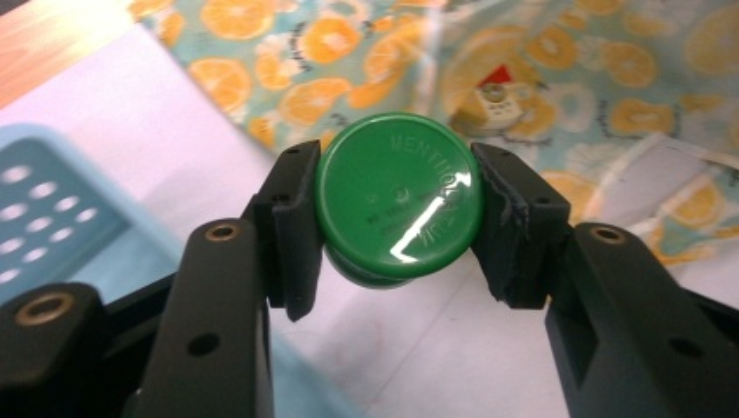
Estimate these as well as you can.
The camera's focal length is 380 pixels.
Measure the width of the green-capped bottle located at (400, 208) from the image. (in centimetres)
3.7 centimeters.
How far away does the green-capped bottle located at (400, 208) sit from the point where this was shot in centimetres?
8.0 centimeters.
